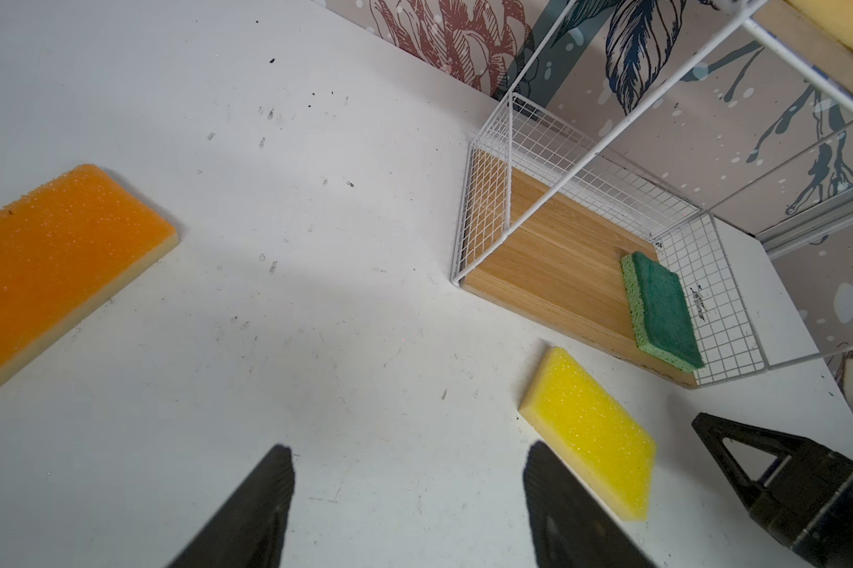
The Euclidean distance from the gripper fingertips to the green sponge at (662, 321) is three hundred ninety millimetres.
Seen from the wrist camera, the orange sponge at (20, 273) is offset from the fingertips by two hundred three millimetres left.
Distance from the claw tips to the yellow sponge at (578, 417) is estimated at two hundred fifty-two millimetres.
